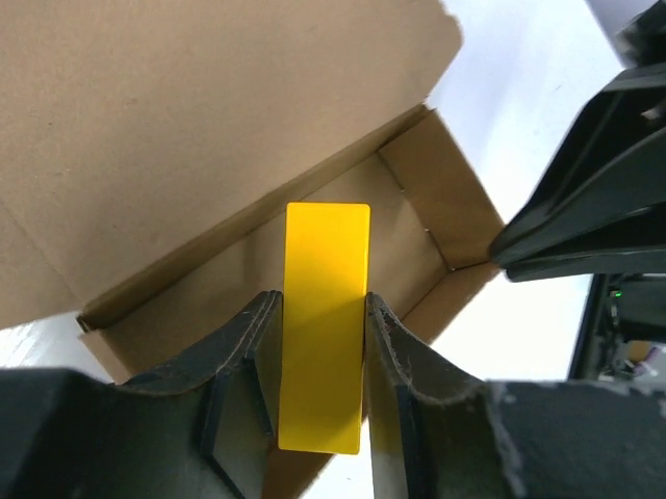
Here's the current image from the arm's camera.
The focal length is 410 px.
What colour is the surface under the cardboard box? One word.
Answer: White
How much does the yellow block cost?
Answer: Can't tell from a photo.
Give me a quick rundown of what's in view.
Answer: Black gripper fingers are holding a yellow rectangular block upright in the middle of the view. Behind it is an open brown cardboard box on a white surface. Another black, pointed gripper-like part comes in from the right.
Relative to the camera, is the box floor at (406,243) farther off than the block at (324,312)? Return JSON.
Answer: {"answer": true}
